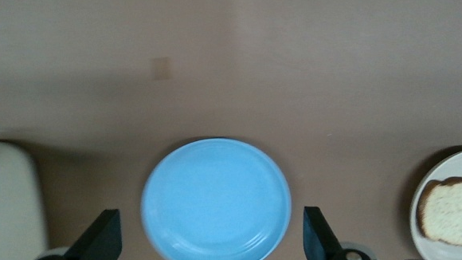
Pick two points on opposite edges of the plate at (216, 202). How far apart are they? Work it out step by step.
Real size ≈ 20.2 cm
Edges: (141, 206), (290, 206)
Size in the image = 290 − 141 = 149 px
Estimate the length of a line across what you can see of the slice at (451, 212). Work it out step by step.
Real size ≈ 9.8 cm
Edges: (451, 178), (451, 243)
Size in the image = 243 − 178 = 65 px
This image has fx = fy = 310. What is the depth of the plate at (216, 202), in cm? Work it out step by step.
Distance from the camera = focal length × real size / size in the image = 310 × 20.2 / 149 = 42.0 cm
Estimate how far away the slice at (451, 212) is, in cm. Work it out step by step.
Distance from the camera = focal length × real size / size in the image = 310 × 9.8 / 65 = 46.7 cm
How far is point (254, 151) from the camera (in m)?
0.413
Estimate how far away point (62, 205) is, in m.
0.431
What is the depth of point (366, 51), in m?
0.422
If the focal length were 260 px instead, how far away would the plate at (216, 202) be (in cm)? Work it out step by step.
Distance from the camera = focal length × real size / size in the image = 260 × 20.2 / 149 = 35.2 cm
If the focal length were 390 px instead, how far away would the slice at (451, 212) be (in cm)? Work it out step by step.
Distance from the camera = focal length × real size / size in the image = 390 × 9.8 / 65 = 58.8 cm
